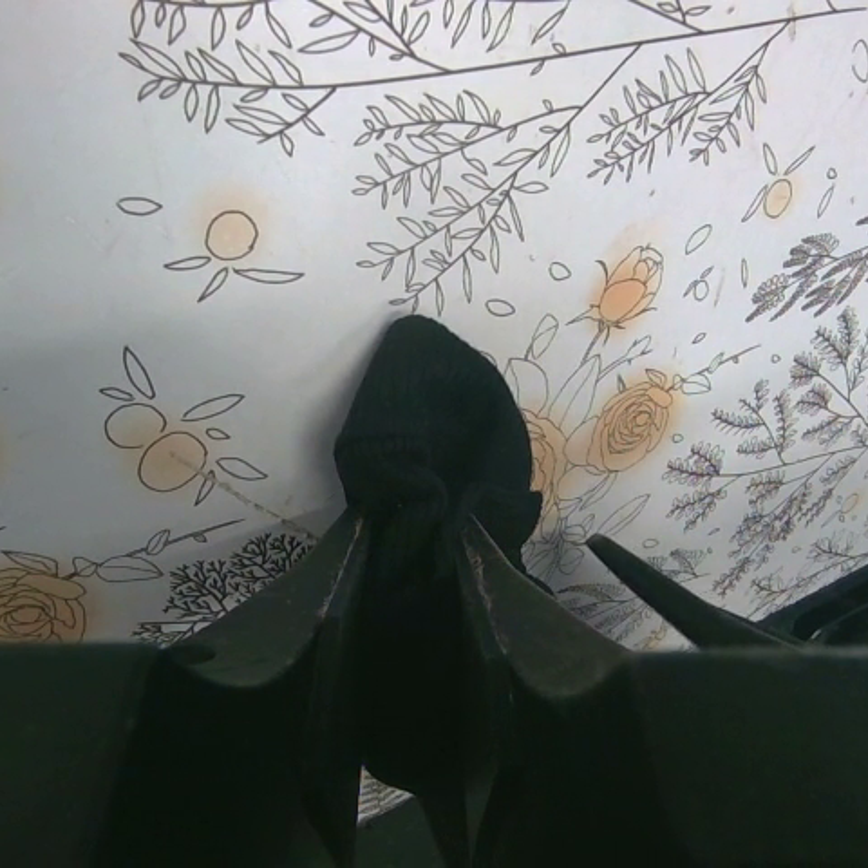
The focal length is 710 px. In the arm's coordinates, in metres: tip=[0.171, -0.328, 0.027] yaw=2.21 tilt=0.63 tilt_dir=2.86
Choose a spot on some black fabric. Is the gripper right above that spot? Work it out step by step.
Black fabric: pixel (433, 451)
Spot straight below the gripper: (387, 502)
Error right in the image: about 0.004 m
Error up in the image: about 0.018 m
Image right, in the arm's axes = (cos(yaw), sin(yaw)) = (cos(2.21), sin(2.21)) = (-0.597, 0.803)
Image up, in the arm's axes = (-sin(yaw), cos(yaw)) = (-0.803, -0.597)
Move = error right * image right + error up * image up = 0.004 * (-0.597, 0.803) + 0.018 * (-0.803, -0.597) = (-0.017, -0.008) m
New position = tip + move = (0.171, -0.328) + (-0.017, -0.008) = (0.154, -0.336) m
Length of the move = sqrt((-0.017)^2 + (-0.008)^2) = 0.019 m
Lined up (within 0.02 m)? 0.019 < 0.02, so yes
